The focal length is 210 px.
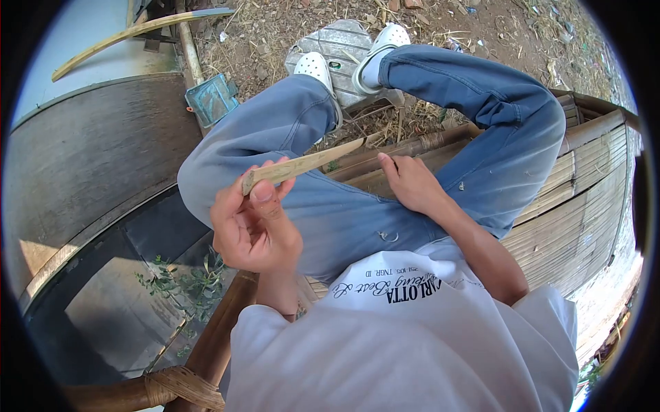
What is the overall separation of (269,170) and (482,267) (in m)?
0.317

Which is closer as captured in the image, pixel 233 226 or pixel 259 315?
pixel 233 226

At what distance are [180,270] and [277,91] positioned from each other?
0.979 meters

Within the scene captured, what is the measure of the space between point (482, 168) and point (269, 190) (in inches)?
13.12

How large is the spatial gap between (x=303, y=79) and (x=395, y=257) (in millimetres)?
438

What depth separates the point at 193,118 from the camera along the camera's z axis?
1.048m

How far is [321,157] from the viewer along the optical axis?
0.201 metres

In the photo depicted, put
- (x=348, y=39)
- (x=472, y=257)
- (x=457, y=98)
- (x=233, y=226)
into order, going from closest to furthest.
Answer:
1. (x=233, y=226)
2. (x=472, y=257)
3. (x=457, y=98)
4. (x=348, y=39)

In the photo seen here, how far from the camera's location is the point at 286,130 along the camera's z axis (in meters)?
0.320

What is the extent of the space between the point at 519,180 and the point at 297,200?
0.358 metres

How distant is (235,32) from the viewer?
91.0 cm

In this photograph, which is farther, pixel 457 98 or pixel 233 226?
pixel 457 98

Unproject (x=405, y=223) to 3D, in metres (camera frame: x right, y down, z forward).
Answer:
(0.128, 0.034, 0.327)

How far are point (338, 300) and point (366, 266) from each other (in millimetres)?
64

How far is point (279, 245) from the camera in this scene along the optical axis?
0.166 meters

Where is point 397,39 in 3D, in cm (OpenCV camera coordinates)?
(19.2, -44.3, 42.2)

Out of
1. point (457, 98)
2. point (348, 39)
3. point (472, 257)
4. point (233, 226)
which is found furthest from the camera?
point (348, 39)

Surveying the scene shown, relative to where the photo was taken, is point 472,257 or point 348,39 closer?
point 472,257

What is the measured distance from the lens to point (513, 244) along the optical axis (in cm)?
40.7

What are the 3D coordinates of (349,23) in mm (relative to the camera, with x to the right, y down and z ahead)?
(67, -541, 463)

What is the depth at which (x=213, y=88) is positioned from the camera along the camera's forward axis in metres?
1.077

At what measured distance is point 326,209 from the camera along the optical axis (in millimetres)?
277

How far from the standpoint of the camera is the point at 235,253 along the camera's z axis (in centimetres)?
14.0
